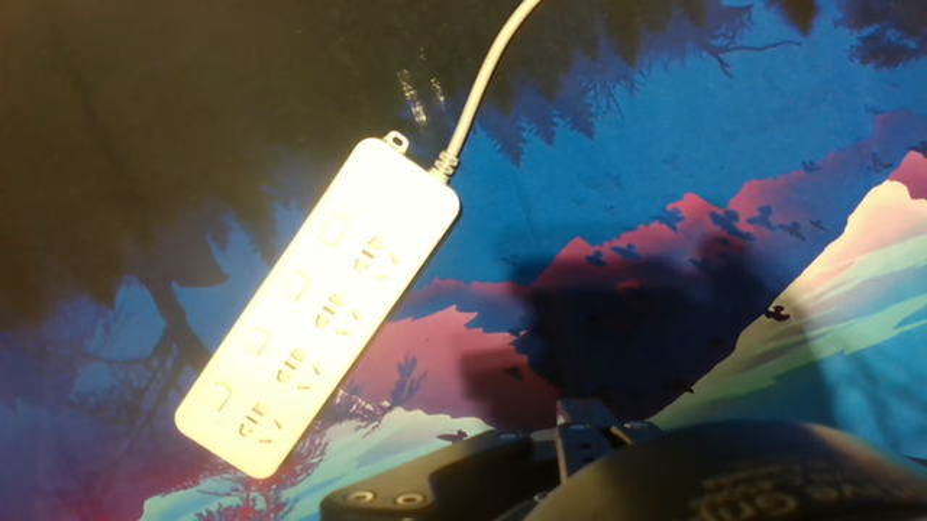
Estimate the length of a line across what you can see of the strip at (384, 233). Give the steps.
Physical size ≈ 7.4 cm
Edges: (325, 192), (425, 261)
Apparent size = √((425 − 325)² + (261 − 192)²) = 121 px
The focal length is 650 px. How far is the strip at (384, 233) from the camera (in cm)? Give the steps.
Distance from the camera = focal length × physical size / apparent size = 650 × 7.4 / 121 = 39.8 cm
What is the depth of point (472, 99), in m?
0.405
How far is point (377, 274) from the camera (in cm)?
40.7
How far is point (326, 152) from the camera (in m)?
0.411
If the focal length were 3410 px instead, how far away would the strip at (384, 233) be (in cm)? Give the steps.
Distance from the camera = focal length × physical size / apparent size = 3410 × 7.4 / 121 = 208.5 cm
